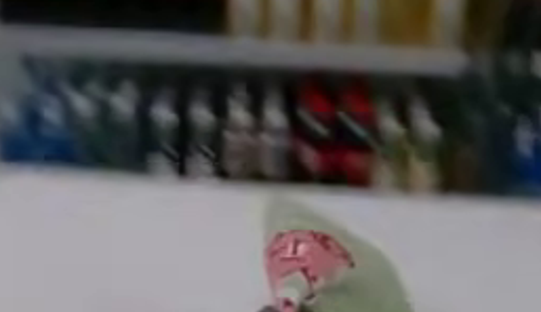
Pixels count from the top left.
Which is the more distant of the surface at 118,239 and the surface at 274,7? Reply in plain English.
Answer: Measured from the camera, the farther of the surface at 118,239 and the surface at 274,7 is the surface at 274,7.
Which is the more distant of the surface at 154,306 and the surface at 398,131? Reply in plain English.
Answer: Measured from the camera, the farther of the surface at 154,306 and the surface at 398,131 is the surface at 398,131.
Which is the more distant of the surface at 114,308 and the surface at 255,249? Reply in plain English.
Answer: Measured from the camera, the farther of the surface at 114,308 and the surface at 255,249 is the surface at 255,249.
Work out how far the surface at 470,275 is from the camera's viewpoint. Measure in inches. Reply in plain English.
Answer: The surface at 470,275 appears at a camera distance of 19.7 inches.
